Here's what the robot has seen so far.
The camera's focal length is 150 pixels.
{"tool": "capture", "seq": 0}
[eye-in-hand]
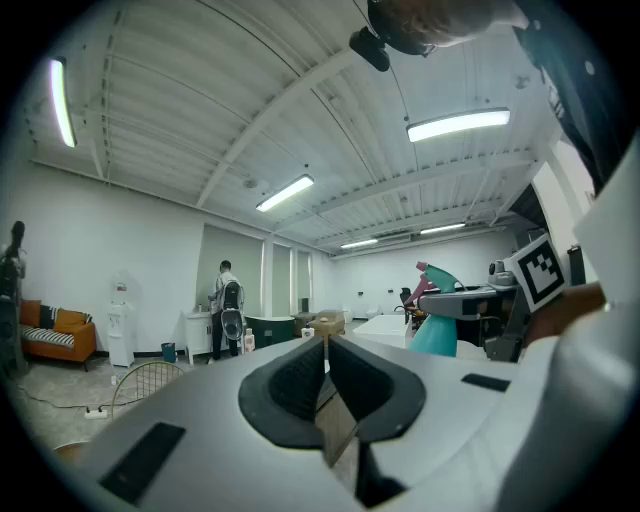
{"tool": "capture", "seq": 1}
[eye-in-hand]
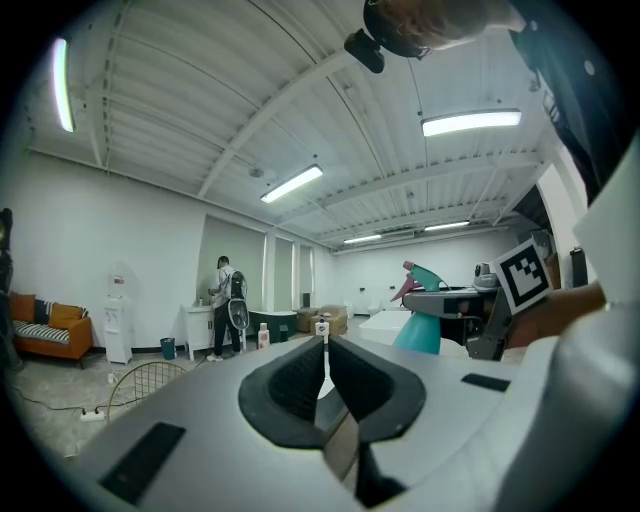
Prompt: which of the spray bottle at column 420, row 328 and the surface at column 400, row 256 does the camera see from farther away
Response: The surface at column 400, row 256.

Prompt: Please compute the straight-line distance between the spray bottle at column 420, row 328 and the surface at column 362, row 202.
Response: 3.11 m.

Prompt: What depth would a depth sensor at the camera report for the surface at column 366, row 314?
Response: 4.73 m.

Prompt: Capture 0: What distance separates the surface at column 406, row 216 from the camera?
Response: 3.33 m.

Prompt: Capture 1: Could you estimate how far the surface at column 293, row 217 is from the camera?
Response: 3.26 m.

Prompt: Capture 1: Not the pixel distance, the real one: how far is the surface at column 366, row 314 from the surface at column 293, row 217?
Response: 3.81 m.

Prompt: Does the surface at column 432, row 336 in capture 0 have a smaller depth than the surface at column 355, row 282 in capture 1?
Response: Yep.

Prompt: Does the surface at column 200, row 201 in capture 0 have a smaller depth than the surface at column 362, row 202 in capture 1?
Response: Yep.

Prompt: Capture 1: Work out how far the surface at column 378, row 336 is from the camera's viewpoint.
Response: 1.66 m.

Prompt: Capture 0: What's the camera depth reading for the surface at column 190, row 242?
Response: 2.24 m.

